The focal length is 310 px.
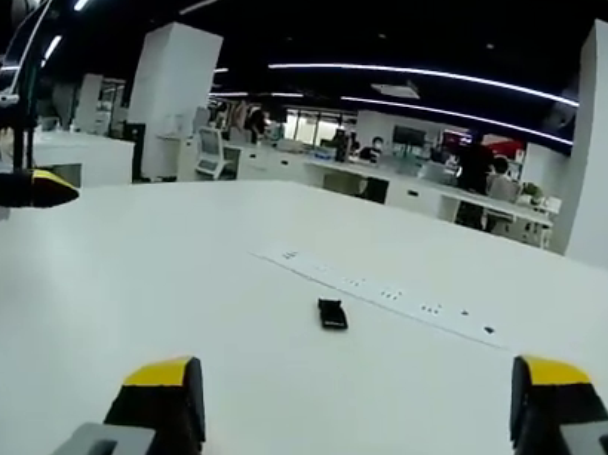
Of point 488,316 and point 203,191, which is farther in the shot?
point 203,191

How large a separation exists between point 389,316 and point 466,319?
0.253 feet

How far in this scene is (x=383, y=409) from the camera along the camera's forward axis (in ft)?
0.486

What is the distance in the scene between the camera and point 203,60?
4.151m

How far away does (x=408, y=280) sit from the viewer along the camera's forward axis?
1.084ft

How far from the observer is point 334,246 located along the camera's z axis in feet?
1.352

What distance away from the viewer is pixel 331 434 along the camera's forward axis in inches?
5.10

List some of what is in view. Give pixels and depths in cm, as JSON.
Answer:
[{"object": "table", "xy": [358, 437], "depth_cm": 12.8}, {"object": "strip", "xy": [387, 298], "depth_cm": 28.2}, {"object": "buckle", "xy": [334, 313], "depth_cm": 23.9}]

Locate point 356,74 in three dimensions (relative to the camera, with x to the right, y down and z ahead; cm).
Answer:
(79.9, -255.4, 470.8)

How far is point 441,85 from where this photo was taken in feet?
13.979

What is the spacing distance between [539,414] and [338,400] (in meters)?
0.118

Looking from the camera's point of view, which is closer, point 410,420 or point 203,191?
point 410,420

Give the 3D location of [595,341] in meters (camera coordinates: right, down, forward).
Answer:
(0.298, 0.124, 0.202)

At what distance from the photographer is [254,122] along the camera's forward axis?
442.5 cm

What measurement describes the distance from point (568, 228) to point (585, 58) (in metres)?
1.760

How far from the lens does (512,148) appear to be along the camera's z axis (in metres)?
4.193

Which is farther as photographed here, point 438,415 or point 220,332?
point 220,332

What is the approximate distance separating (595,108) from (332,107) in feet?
13.247
